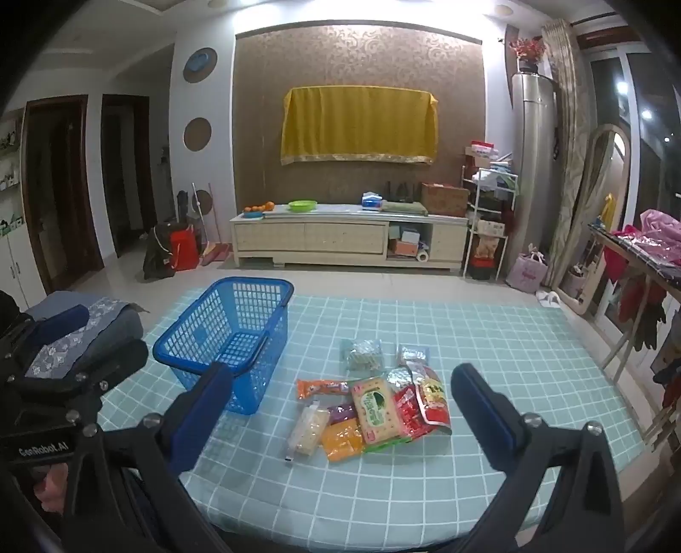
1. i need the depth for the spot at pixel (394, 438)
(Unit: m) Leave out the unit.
0.31
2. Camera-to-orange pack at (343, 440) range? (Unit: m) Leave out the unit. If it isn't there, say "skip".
0.33
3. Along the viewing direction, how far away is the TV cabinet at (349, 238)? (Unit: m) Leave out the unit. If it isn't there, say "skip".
1.75
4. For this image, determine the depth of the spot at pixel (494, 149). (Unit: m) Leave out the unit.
1.57
